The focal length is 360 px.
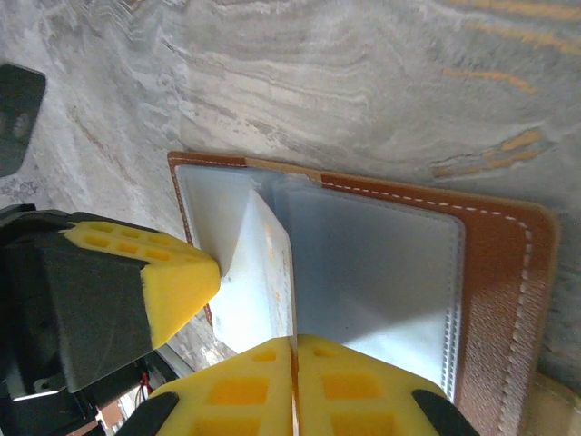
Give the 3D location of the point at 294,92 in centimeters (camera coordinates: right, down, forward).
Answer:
(0.1, -3.8, 10.8)

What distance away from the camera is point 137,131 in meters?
0.208

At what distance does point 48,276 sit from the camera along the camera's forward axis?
0.402 feet

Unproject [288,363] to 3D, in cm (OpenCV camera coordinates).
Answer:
(-0.1, 3.1, 7.5)

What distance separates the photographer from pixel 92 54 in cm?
21.8

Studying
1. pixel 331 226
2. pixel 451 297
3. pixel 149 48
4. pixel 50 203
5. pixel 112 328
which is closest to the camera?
pixel 451 297

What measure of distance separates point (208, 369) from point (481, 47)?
0.084m

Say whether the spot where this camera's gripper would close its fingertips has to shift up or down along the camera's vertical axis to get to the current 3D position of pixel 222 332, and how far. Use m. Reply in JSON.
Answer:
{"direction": "down", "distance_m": 0.026}

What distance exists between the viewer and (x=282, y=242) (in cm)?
11.2

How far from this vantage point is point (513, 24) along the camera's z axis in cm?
6.4

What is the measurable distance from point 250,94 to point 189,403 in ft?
0.320

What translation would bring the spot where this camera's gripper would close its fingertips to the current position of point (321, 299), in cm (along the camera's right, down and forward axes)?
(1.0, -0.7, 3.3)

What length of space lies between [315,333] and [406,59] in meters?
0.099

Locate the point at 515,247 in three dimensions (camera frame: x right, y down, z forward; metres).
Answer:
(0.047, 0.006, 0.074)

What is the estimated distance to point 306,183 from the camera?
114 mm

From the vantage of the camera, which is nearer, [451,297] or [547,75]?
[547,75]

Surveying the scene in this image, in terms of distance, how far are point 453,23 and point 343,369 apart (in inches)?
2.88

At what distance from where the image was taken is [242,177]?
0.443 ft

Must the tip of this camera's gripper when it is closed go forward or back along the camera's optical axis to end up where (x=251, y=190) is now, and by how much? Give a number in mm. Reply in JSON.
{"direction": "forward", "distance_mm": 40}

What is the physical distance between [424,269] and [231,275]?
9.5 cm

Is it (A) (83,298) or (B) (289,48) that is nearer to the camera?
(B) (289,48)

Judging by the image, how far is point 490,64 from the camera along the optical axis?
68 mm

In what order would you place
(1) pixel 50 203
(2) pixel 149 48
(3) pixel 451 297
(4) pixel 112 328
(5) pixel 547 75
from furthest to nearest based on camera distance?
1. (1) pixel 50 203
2. (2) pixel 149 48
3. (4) pixel 112 328
4. (3) pixel 451 297
5. (5) pixel 547 75

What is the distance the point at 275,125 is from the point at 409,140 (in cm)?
4.9

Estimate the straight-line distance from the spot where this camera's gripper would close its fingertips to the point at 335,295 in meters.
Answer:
0.031

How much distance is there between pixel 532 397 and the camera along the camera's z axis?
0.085 m

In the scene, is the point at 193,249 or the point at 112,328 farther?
the point at 193,249
